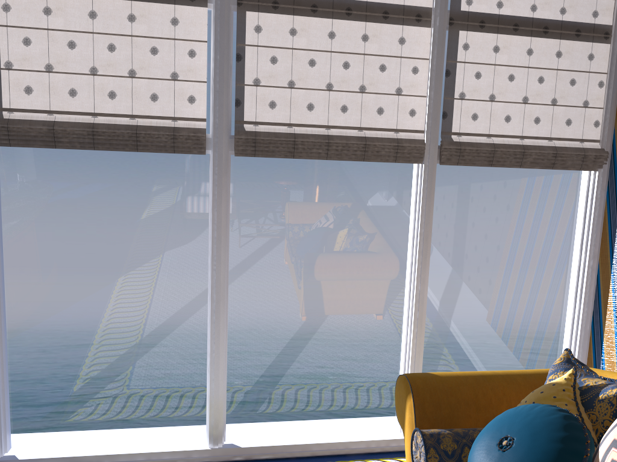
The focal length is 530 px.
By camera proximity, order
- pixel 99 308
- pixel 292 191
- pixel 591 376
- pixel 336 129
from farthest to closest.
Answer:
pixel 292 191
pixel 99 308
pixel 336 129
pixel 591 376

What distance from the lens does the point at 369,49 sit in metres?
3.71

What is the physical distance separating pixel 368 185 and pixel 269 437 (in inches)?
797

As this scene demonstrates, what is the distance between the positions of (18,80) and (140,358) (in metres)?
22.0

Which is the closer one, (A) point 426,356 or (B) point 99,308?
(B) point 99,308

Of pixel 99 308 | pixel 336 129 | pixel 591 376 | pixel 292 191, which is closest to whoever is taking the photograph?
pixel 591 376

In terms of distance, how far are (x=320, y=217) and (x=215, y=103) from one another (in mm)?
22863

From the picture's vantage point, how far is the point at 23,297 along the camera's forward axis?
21.8 m

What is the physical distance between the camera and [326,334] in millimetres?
25892

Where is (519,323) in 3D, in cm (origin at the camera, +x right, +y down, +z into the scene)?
(1007, 438, 2696)

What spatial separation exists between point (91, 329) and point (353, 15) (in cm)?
2218

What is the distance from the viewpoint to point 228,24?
351 centimetres

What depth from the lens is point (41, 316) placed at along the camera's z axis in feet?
72.0

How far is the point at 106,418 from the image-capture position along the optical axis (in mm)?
23243

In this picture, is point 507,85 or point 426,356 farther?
point 426,356

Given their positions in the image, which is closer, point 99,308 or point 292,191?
point 99,308

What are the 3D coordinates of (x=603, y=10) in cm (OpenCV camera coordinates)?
(211, -169, 398)

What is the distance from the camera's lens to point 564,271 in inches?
1061

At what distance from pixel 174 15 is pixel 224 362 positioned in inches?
94.3

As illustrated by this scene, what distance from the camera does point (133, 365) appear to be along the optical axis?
23.5 metres

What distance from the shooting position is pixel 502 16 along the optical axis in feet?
12.6

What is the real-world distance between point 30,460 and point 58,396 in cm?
2136

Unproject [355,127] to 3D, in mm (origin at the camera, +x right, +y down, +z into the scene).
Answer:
(248, -770, 3773)
